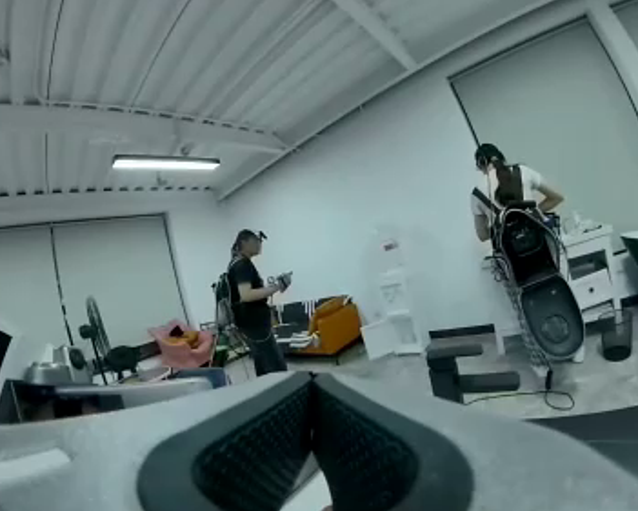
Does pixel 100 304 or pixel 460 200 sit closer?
pixel 460 200

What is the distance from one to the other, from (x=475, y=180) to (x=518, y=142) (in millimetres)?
540

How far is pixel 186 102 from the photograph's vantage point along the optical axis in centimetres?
217.8

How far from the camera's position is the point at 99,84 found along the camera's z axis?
1528 millimetres

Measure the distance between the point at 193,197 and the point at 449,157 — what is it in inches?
153.14

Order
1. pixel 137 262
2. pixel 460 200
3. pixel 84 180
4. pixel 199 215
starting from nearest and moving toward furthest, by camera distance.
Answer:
1. pixel 460 200
2. pixel 84 180
3. pixel 137 262
4. pixel 199 215

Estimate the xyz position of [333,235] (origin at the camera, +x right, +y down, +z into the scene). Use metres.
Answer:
(0.177, -0.244, 3.352)

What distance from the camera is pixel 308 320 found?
3690mm

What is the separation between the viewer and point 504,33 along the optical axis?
183.7 centimetres

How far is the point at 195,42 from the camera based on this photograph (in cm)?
154.1

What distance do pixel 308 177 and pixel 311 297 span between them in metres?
1.595

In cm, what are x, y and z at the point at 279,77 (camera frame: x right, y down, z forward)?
(-36.6, -163.8, 222.8)

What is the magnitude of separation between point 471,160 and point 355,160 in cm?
126.6

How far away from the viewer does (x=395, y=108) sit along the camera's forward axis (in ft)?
8.658

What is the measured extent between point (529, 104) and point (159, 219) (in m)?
4.992

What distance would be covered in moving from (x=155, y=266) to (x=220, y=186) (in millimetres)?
1723

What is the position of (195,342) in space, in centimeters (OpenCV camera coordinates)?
(-169.1, 121.8, 353.2)

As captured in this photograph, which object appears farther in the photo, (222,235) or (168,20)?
(222,235)

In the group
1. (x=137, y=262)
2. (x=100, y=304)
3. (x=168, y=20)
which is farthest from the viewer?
(x=137, y=262)

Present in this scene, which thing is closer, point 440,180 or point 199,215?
point 440,180

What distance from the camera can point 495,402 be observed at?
4.665 ft

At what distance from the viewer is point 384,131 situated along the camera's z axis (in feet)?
9.062

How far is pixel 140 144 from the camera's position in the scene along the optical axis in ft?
8.477
